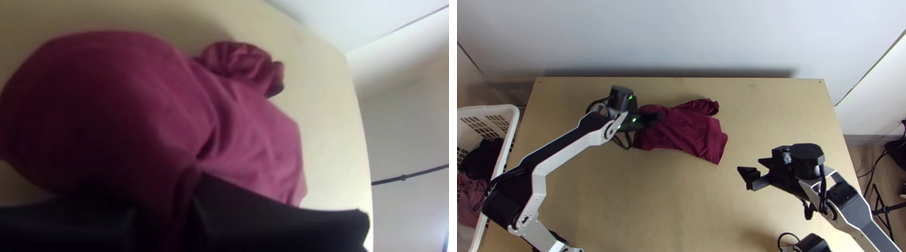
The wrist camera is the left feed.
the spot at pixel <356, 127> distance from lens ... 64.3 centimetres.
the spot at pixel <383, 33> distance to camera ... 86.1 centimetres.
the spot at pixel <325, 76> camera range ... 55.4 centimetres.
